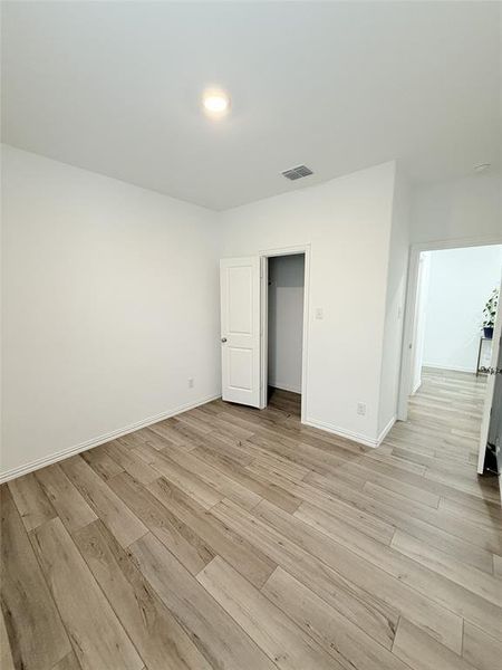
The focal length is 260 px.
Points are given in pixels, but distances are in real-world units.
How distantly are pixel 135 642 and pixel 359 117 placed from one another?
3.17m

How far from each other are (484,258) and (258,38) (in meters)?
5.92

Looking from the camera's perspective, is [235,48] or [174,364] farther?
[174,364]

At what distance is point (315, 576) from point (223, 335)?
9.08 feet

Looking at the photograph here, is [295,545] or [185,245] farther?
[185,245]

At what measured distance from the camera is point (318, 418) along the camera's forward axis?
305 cm

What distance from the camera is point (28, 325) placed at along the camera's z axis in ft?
7.35

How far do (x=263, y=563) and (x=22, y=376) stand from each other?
238 centimetres

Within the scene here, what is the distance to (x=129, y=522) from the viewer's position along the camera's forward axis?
5.85 feet

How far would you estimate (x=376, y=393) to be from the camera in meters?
2.58

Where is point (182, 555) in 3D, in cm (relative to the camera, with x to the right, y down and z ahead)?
(-41, 132, 155)

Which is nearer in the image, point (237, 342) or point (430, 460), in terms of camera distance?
point (430, 460)

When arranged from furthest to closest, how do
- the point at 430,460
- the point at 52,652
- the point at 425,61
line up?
the point at 430,460 → the point at 425,61 → the point at 52,652

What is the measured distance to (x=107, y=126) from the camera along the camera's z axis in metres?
1.87

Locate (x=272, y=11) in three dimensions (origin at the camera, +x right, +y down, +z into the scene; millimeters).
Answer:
(94, -1395, 1114)

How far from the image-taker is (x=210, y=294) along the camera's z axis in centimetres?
375

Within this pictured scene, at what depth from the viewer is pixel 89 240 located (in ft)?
8.35

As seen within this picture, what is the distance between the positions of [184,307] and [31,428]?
1.97m

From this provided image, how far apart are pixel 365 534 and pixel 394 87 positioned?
2.74 meters

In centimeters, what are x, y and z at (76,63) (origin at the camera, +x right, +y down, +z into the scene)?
(-92, -144, 137)

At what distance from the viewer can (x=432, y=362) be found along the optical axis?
5.74 m

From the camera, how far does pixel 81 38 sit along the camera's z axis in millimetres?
1239

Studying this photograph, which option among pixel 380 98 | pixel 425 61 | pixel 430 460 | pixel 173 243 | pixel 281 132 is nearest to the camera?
pixel 425 61
